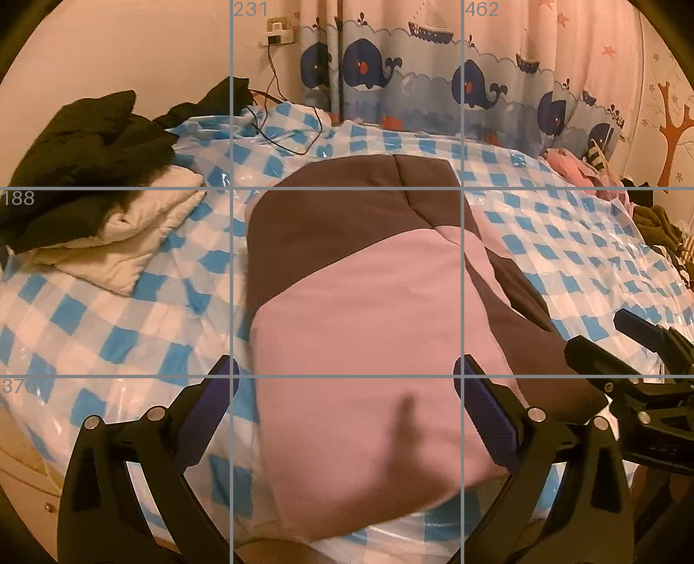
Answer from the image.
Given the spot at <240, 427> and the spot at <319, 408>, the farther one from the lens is the spot at <240, 427>.
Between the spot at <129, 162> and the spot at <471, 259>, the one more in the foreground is the spot at <471, 259>.
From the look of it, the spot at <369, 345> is 16.5 centimetres from the camera.
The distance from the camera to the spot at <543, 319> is 19.4 centimetres.
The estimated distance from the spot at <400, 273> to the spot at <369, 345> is 5.7 centimetres.
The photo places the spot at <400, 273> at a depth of 18.8 centimetres.
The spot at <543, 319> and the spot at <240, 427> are 31.1 centimetres apart.
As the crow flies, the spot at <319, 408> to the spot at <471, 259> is 16.2 centimetres.
